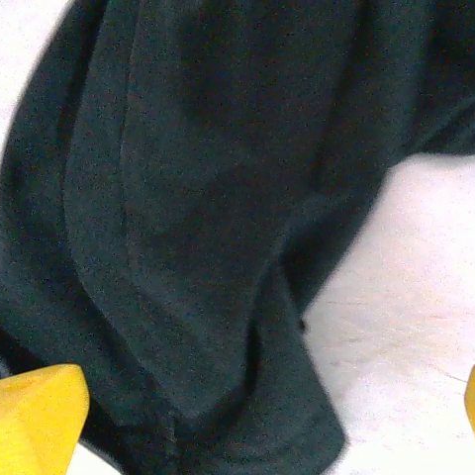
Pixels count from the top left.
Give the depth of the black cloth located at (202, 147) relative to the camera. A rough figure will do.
About 0.14 m from the camera.

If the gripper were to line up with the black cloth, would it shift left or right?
That's left.

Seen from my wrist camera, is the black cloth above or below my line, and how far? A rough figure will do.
0.04 m up in the wrist view.

